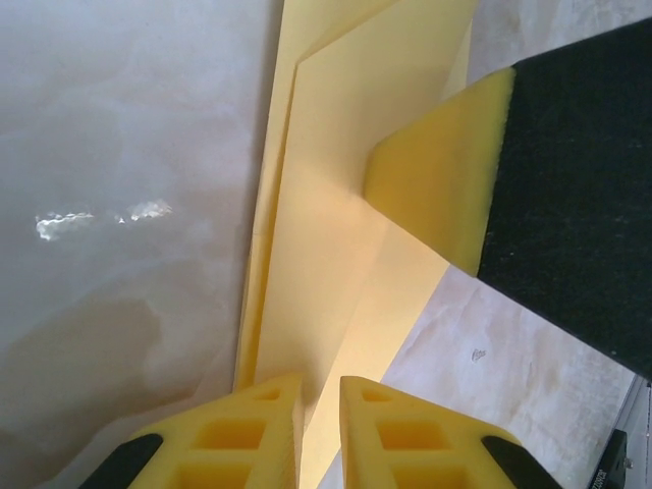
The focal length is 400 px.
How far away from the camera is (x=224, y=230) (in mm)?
89

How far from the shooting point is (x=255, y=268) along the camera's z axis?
94 mm

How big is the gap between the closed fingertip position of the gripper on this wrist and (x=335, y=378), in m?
0.02

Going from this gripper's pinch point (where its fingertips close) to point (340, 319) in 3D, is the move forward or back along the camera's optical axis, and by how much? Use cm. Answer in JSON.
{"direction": "forward", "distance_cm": 2.1}

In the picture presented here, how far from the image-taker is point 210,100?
0.08m

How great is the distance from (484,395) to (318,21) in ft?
0.57

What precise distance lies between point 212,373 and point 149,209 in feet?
0.13

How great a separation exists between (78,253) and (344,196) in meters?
0.07

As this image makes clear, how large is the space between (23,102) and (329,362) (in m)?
0.09

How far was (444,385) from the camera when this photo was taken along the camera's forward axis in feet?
0.53

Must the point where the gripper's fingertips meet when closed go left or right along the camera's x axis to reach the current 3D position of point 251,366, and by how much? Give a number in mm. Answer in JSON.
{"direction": "left", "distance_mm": 17}

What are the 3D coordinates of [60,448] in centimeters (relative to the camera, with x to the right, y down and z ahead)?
(-4.5, 3.5, 6.9)

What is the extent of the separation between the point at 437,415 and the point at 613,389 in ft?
1.51

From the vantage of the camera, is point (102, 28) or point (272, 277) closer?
point (102, 28)

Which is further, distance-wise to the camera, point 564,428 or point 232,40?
point 564,428

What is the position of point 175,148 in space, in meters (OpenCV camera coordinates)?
(-0.029, -0.020, 0.080)

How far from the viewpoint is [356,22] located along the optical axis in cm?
10.7

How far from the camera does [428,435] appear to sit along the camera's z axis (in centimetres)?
7.1

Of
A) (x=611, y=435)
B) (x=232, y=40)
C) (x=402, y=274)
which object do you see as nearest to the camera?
(x=232, y=40)

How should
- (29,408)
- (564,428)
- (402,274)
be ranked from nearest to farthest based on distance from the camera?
(29,408)
(402,274)
(564,428)

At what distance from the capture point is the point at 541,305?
54 millimetres

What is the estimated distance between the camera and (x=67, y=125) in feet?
0.22

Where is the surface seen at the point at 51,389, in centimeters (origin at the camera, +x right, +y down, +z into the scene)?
(-4.6, 2.4, 6.8)

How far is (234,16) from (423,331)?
0.383 ft

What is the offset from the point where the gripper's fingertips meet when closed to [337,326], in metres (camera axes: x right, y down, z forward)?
(0.004, -0.012, 0.020)

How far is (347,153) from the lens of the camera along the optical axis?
0.362 ft

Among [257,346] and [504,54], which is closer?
[257,346]
